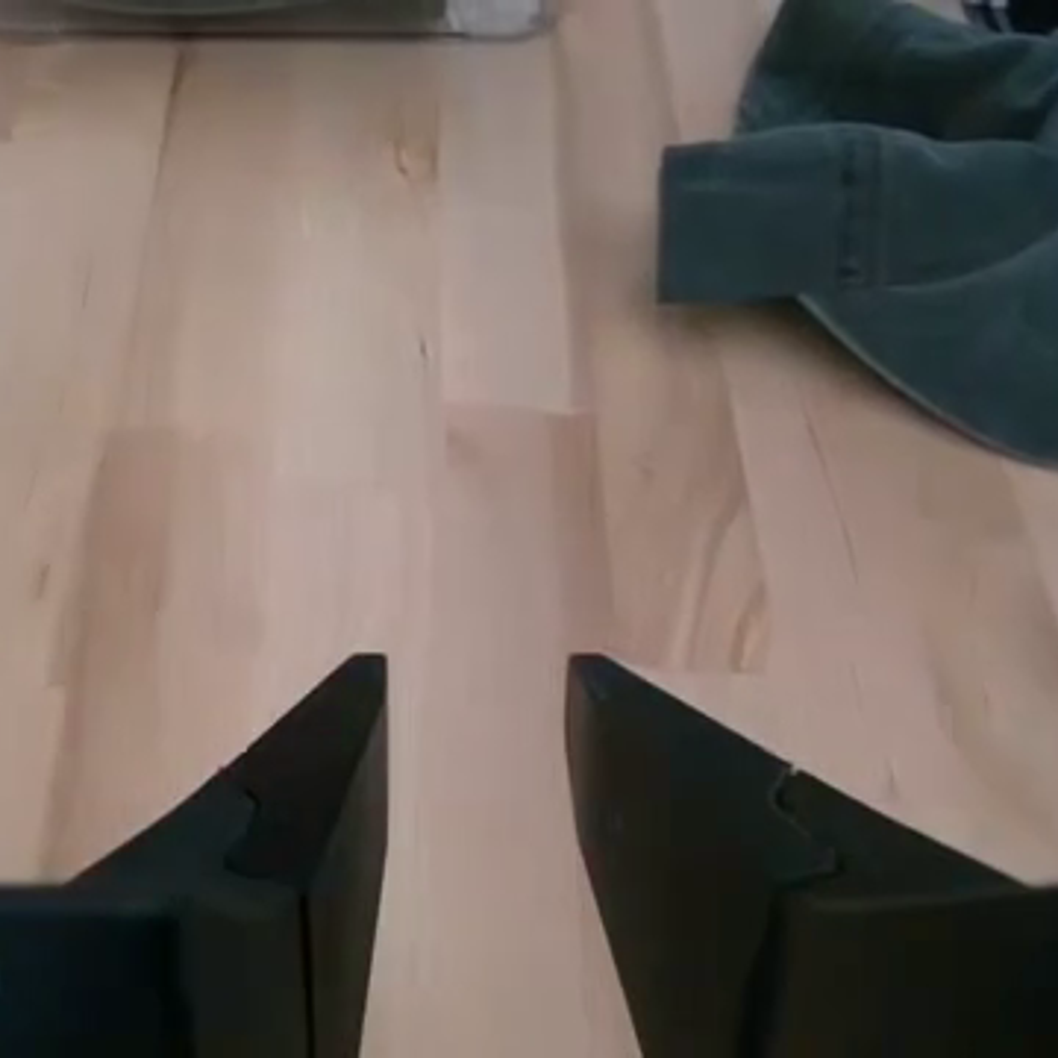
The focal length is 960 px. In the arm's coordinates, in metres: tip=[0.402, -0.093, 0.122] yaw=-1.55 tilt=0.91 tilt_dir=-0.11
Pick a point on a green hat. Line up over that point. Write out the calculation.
Green hat: pixel (1003, 218)
Where the gripper would land: (355, 908)
Gap right in the image ≈ 0.189 m
Gap up in the image ≈ 0.193 m
Image right, in the arm's axes = (cos(yaw), sin(yaw)) = (cos(-1.55), sin(-1.55)) = (0.021, -1.000)
Image up, in the arm's axes = (-sin(yaw), cos(yaw)) = (1.000, 0.021)
Move = gap right × image right + gap up × image up = 0.189 × (0.021, -1.000) + 0.193 × (1.000, 0.021) = (0.197, -0.185) m
New position = tip + move = (0.402, -0.093) + (0.197, -0.185) = (0.599, -0.278) m
Length of the move = √(0.197² + (-0.185)²) = 0.270 m
Lined up to begin with (within 0.02 m)? 0.270 ≥ 0.02, so no
